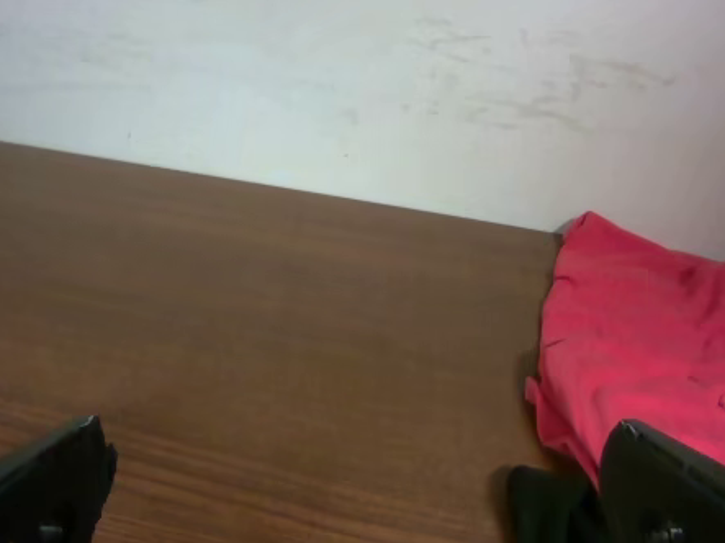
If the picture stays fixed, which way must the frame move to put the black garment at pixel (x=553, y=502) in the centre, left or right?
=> right
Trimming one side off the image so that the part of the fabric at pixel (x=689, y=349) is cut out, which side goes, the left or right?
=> right
